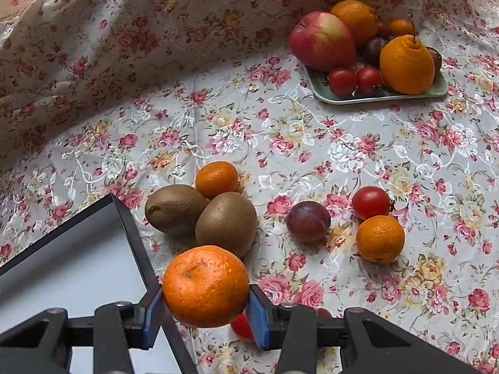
Question: Bucketing x into two bins where bin 0 is the right half, which does the tomato at (370, 201) fall in, column 0 or column 1?
Answer: column 0

Question: When painting this scene from back to front, would the tangerine at (206, 281) be painted before the apple at (320, 42)?
Answer: no

Question: Which way do you tap the tangerine at (206, 281), right or left in this view, to close the gap between it and the plum at (309, 220)?
Answer: right

Question: To swap the tangerine at (206, 281) and the tomato at (370, 201), which way should someone at the camera slide the tomato at (370, 201), right or left?
Answer: left

Question: With +z pointing forward from the camera, does the plum at (309, 220) have the lesser z coordinate compared with the tangerine at (206, 281)?
Answer: no

